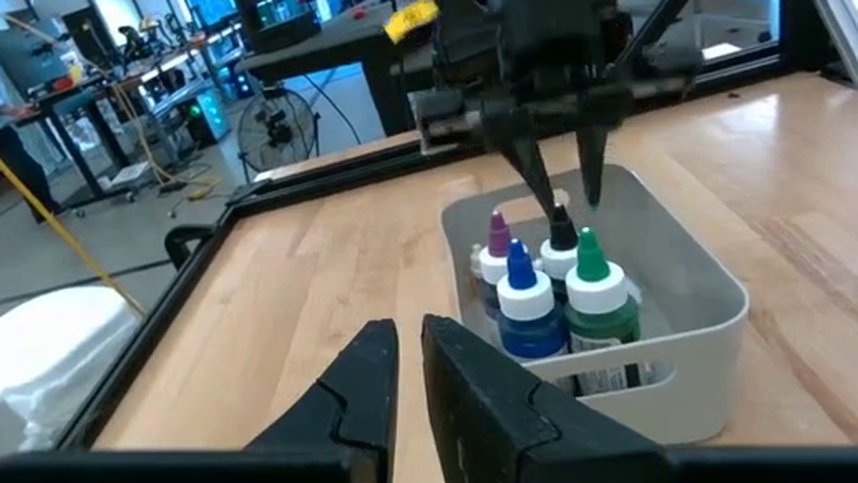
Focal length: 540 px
| TCP to the food coloring bottles at (530, 301) along tool axis | 14.2 centimetres |
| required lateral move for the food coloring bottles at (530, 301) | right |
